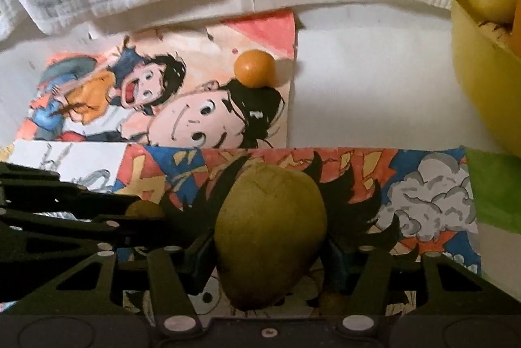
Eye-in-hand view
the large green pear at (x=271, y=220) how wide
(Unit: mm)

45

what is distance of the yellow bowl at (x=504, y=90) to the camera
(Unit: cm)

12.6

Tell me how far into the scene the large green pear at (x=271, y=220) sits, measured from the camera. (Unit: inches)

4.5

